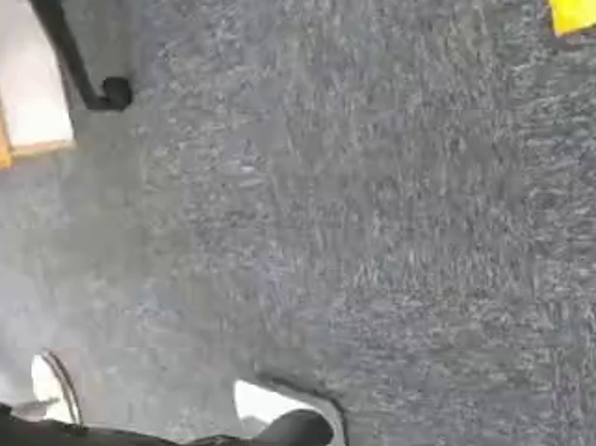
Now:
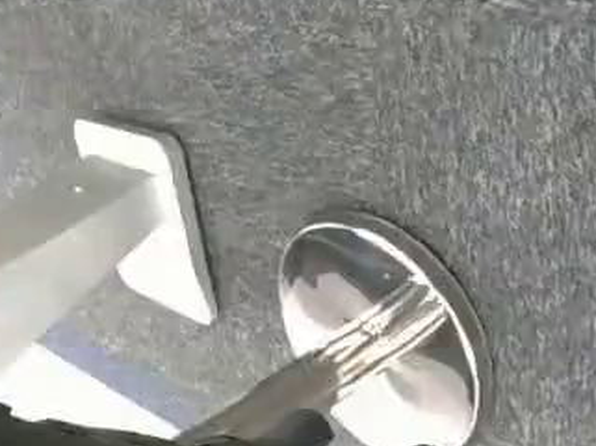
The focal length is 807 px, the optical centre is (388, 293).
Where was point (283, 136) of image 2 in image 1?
[447, 412]
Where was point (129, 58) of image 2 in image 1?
[292, 325]
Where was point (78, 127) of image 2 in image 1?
[239, 387]
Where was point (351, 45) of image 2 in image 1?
[526, 325]
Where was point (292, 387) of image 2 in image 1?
out of view
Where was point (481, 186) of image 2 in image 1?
out of view
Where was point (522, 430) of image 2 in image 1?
out of view
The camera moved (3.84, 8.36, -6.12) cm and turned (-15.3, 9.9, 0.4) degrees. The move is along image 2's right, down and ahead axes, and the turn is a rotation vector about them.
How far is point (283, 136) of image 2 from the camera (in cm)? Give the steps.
In image 1: (447, 412)
Lens distortion: small
With the camera's turn undone = (447, 412) rotated by (15.3, -9.9, -0.4) degrees = (306, 195)
Parallax in y = 195 - 136 = 59 px
Pixels from centre = 195 - 293 = -98 px
Depth = (focal length · move down - pixels from centre · move ahead) / parallax = (807 · 8.36 - (-98) · (-6.12)) / 59 = (6746.52 - 599.76) / 59 = 6146.76 / 59 = 104.2 cm
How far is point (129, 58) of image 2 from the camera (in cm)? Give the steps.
In image 1: (292, 325)
Lens distortion: small
With the camera's turn undone = (292, 325) rotated by (15.3, -9.9, -0.4) degrees = (140, 104)
Parallax in y = 104 - 58 = 46 px
Pixels from centre = 104 - 293 = -189 px
Depth = (focal length · move down - pixels from centre · move ahead) / parallax = (807 · 8.36 - (-189) · (-6.12)) / 46 = (6746.52 - 1156.68) / 46 = 5589.84 / 46 = 121.5 cm
